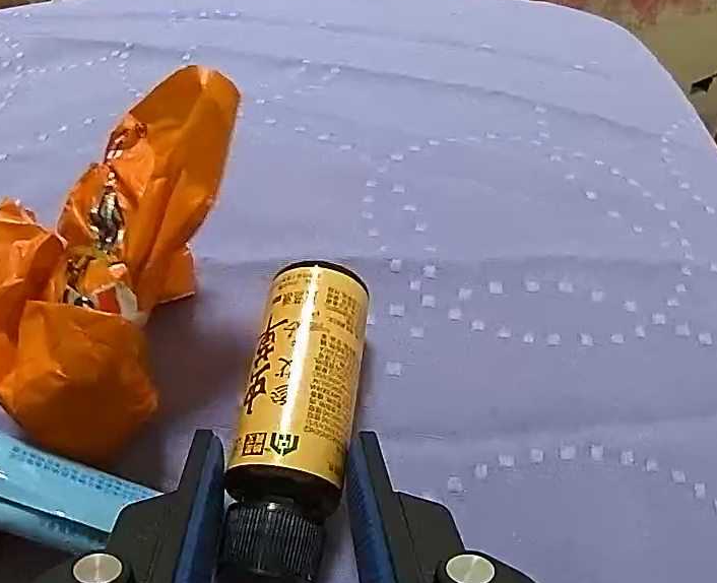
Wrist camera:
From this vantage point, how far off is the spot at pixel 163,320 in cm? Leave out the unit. 15.8
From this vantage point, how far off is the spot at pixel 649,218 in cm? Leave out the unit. 18.8
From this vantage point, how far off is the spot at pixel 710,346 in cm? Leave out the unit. 15.5
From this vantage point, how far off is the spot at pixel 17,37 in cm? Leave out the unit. 27.0
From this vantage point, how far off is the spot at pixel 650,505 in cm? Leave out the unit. 12.6
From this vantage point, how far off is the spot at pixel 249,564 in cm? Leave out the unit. 10.0
